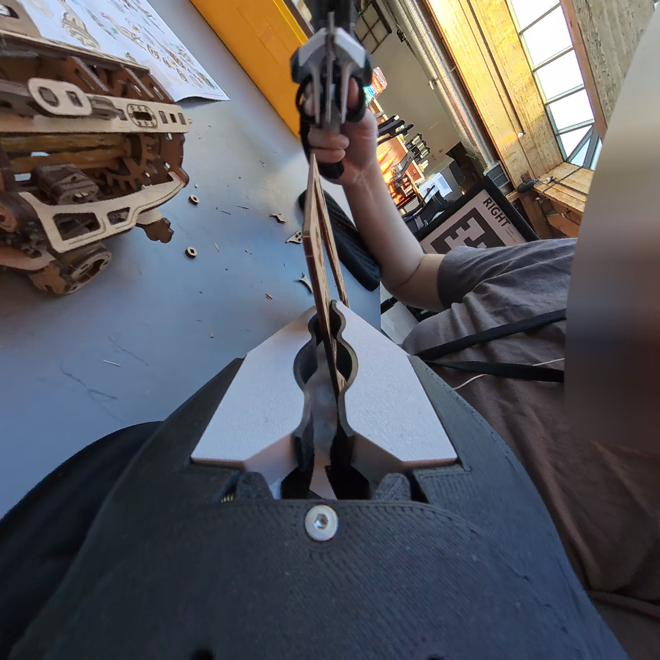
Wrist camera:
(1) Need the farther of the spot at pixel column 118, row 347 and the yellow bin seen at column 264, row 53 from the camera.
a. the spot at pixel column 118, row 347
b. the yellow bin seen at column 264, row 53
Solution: b
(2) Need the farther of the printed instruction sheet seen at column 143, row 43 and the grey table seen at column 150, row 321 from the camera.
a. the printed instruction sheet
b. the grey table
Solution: a
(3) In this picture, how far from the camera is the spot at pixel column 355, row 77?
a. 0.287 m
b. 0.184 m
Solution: a
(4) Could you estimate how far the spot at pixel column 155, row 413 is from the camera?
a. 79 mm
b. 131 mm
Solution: b
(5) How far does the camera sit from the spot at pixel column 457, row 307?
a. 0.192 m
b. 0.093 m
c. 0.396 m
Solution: c
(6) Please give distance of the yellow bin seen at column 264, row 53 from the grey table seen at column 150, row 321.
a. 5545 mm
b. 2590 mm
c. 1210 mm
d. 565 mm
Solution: d
